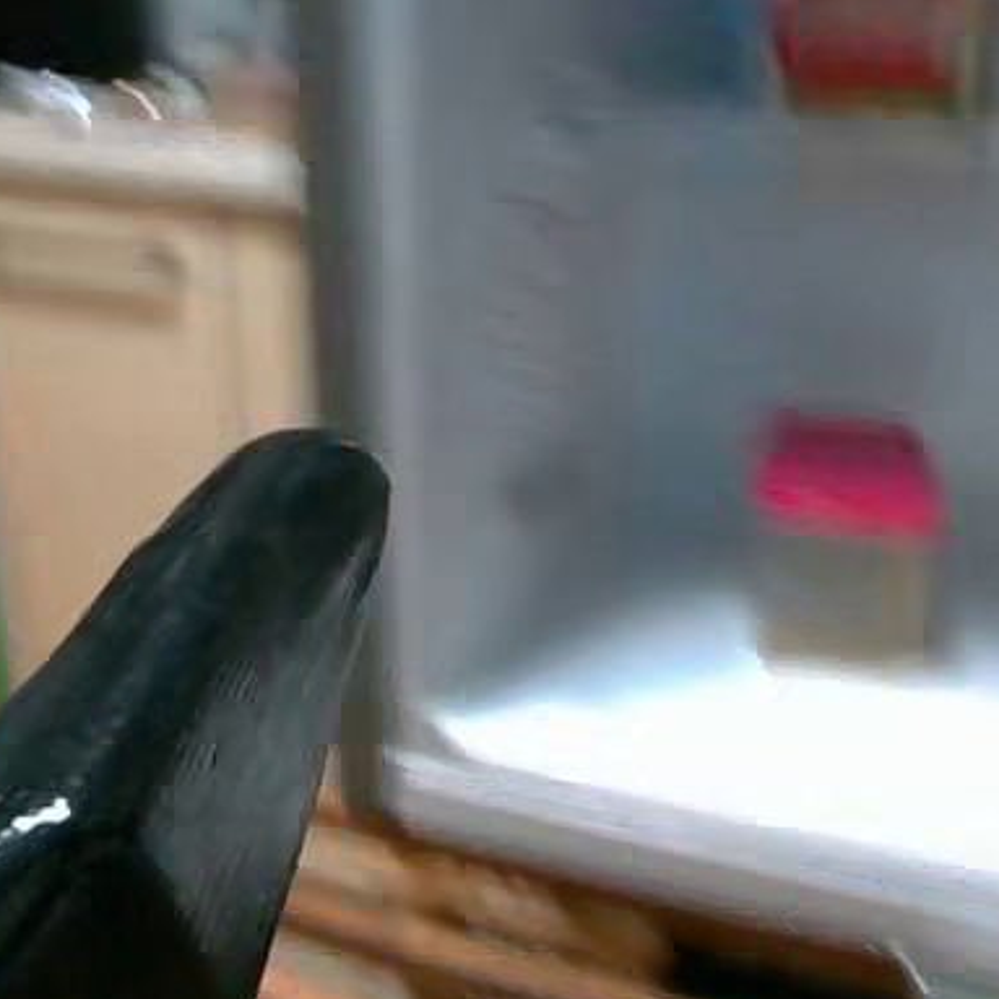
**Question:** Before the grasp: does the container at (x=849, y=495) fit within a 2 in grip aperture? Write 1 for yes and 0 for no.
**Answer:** 0

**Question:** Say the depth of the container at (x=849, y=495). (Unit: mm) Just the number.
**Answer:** 386

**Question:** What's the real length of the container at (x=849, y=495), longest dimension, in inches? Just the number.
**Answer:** 3.9

